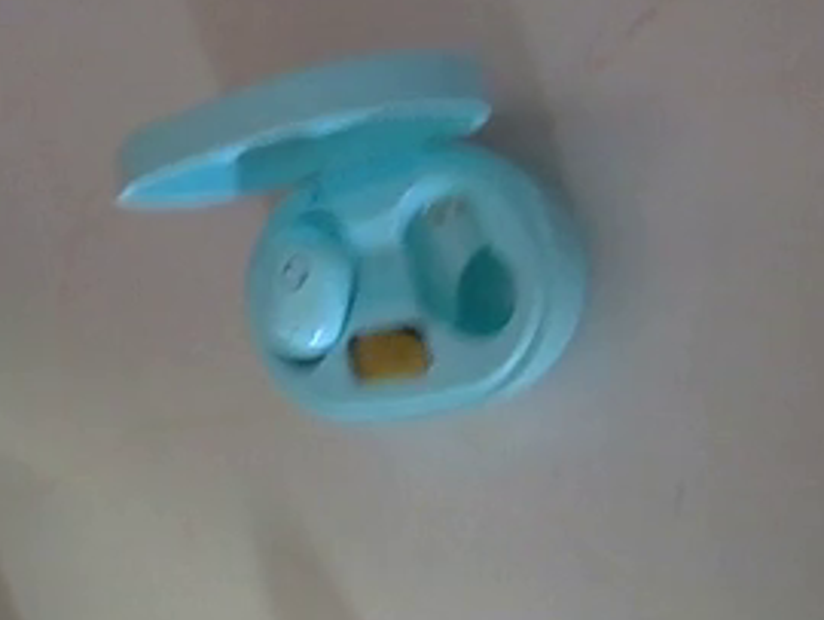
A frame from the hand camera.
Prompt: If you rotated this photo by 180 degrees, would the white earbud at 300,270 be the higher of the two, compared with the lid?
Response: Yes.

Prompt: Viewed in portrait after an anticlockwise quarter-turn, does the lid lie toward the bottom or top?
Response: Bottom.

Prompt: If y increases upward from the bottom of the image, is the y of the white earbud at 300,270 minus the y of the lid negative or positive?
Response: Negative.

